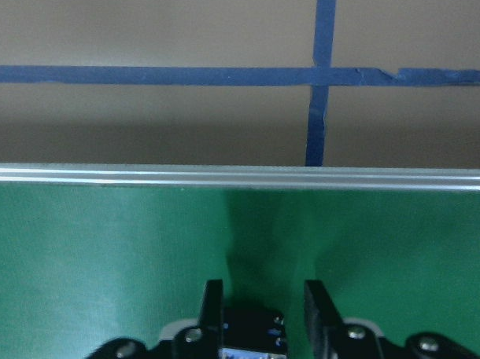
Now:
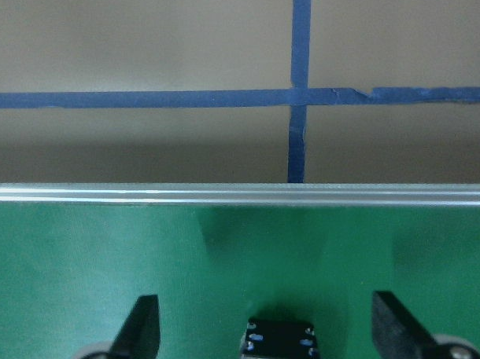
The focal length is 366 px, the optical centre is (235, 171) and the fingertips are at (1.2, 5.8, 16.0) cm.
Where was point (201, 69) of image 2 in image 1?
[217, 44]
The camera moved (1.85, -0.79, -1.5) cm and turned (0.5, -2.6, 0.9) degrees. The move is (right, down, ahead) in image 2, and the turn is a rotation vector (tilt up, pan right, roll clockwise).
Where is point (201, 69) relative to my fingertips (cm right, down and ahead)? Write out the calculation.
In image 1: (217, 44)
Lens distortion: small
Without the rotation = (217, 44) rotated by (-0.5, 2.6, -0.9) degrees = (232, 48)
Shift in x = 232 − 201 = 31 px
Pixels from centre = 232 − 235 = -3 px
Depth = (focal length × move right − pixels from centre × move ahead) / shift = (366 × 1.85 − (-3) × (-1.5)) / 31 = (677.1 − 4.5) / 31 = 672.6 / 31 = 21.7 cm
Right of the camera = (x − centre x) × depth / focal length = (201 − 235) × 21.7 / 366 = -2.0 cm
Down from the camera = (y − centre y) × depth / focal length = (69 − 171) × 21.7 / 366 = -6.0 cm
From the fingertips = (right, down, depth) − fingertips = (-2.0, -6.0, 21.7) − (1.2, 5.8, 16.0) = (-3.2, -11.8, 5.7) cm
Between the fingers? no
